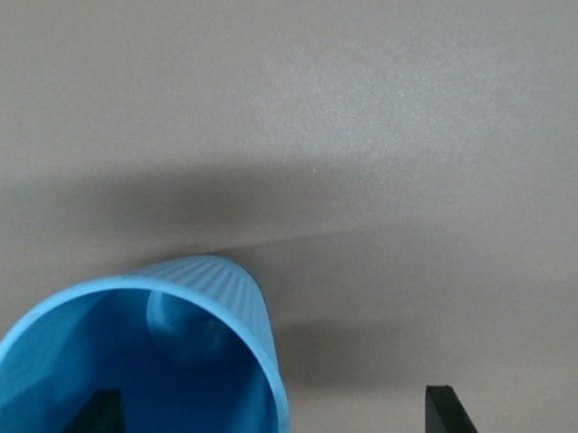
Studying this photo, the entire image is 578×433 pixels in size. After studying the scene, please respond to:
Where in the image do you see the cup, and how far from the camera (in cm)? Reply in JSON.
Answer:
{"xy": [165, 424], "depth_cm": 20.4}

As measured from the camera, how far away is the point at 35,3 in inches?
9.03

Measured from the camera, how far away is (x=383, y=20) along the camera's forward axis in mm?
226

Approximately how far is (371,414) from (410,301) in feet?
0.190

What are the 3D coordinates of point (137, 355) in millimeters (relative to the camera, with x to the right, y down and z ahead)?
(-65, 59, 227)

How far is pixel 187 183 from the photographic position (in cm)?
23.7

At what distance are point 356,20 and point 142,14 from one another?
9.3 centimetres

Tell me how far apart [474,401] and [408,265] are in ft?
0.242

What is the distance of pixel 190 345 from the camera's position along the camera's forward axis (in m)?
0.241

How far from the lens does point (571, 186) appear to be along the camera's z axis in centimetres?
23.3

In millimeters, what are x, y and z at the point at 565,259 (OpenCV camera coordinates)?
(128, 20, 237)

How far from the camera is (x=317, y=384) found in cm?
24.7

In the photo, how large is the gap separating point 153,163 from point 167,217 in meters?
0.025

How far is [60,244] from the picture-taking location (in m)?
0.242

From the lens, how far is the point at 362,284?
24.1 cm
